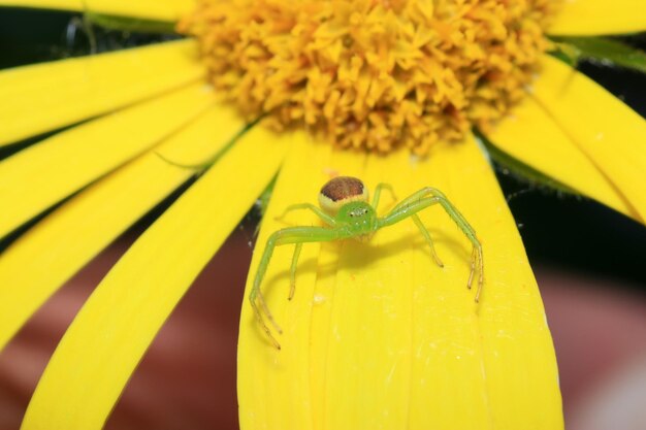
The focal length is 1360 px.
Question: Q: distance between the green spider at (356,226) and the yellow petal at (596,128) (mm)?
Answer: 17

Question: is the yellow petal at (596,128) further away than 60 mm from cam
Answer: yes

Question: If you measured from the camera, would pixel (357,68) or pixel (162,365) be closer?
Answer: pixel (357,68)

